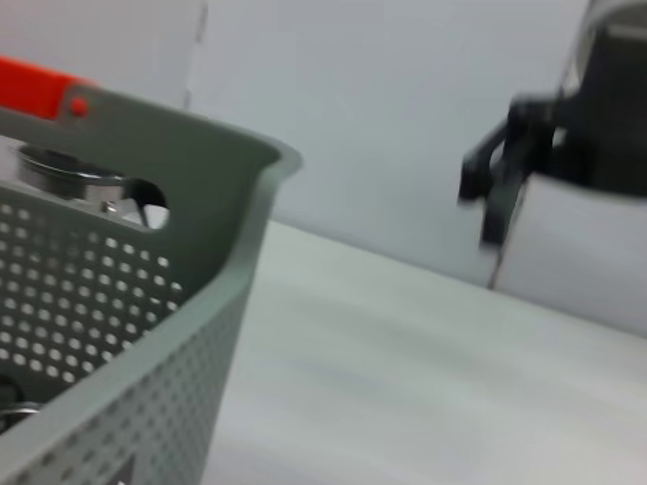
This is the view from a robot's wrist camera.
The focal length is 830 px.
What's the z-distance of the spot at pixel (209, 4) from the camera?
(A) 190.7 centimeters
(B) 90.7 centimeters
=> B
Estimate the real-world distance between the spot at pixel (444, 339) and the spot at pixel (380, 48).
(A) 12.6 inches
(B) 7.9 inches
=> A
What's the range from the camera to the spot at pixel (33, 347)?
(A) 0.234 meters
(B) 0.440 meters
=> B
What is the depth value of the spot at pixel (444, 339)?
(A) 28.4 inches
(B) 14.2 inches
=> A
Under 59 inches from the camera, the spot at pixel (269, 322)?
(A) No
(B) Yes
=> B
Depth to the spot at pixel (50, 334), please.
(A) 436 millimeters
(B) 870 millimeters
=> A
